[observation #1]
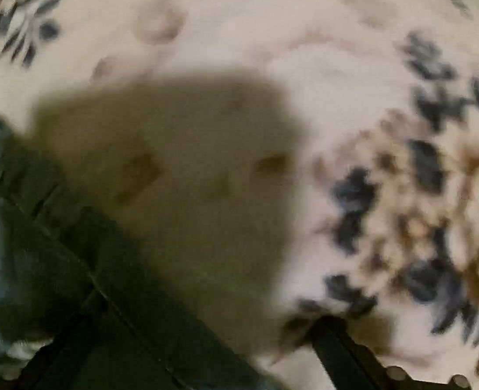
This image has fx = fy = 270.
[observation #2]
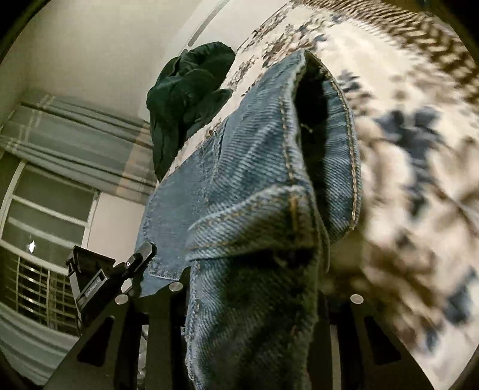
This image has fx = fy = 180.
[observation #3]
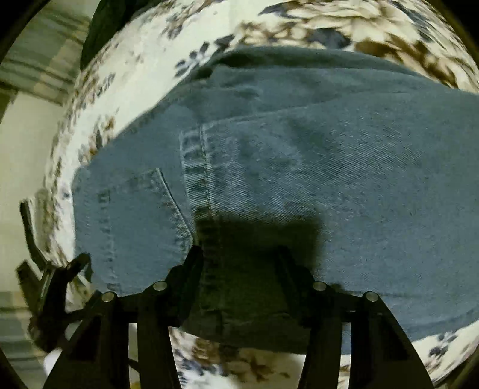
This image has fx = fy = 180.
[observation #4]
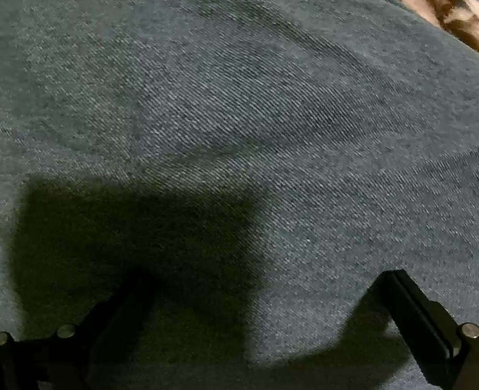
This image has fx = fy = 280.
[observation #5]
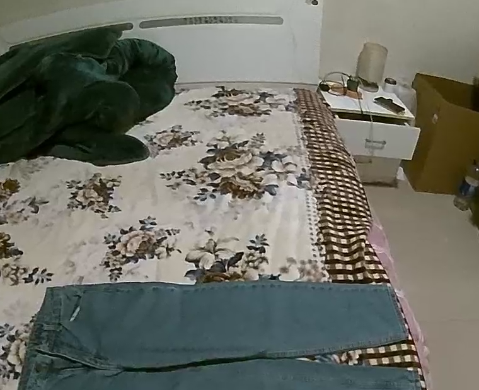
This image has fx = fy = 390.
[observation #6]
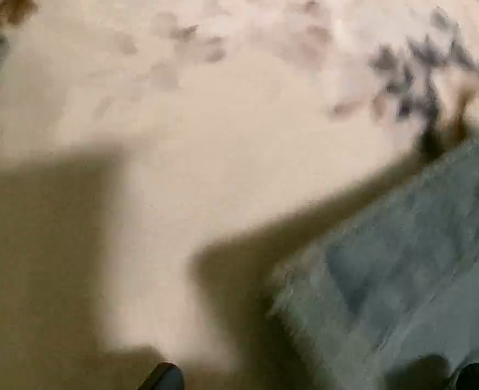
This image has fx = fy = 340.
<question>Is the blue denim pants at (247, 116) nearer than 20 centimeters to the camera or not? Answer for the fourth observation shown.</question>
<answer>yes</answer>
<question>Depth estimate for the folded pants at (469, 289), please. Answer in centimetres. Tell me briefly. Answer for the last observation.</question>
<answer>Depth: 11.2 centimeters.</answer>
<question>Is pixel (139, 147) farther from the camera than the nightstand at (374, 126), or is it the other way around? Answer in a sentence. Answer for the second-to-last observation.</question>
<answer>The nightstand at (374, 126) is the more distant one.</answer>
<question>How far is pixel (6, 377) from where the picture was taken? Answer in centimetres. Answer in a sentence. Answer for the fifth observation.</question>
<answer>The depth is 68.4 centimeters.</answer>
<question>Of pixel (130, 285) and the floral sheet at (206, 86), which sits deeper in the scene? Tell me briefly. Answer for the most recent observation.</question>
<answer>Farther: the floral sheet at (206, 86)</answer>
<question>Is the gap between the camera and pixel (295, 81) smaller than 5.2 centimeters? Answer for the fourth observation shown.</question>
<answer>no</answer>
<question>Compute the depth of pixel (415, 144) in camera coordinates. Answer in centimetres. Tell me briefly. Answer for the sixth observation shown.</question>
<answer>About 15.9 centimeters.</answer>
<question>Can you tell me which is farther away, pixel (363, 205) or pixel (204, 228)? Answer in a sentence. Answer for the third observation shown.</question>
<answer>Pixel (204, 228) is deeper.</answer>
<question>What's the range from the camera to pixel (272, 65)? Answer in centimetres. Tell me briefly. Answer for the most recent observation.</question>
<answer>15.5 centimeters, roughly.</answer>
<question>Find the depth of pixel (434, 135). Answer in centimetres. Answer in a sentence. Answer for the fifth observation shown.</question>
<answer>It's 182.8 centimeters away.</answer>
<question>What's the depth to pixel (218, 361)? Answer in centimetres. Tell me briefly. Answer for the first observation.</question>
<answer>9.0 centimeters, roughly.</answer>
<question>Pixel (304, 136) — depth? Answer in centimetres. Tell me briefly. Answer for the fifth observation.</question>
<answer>148.6 centimeters or so.</answer>
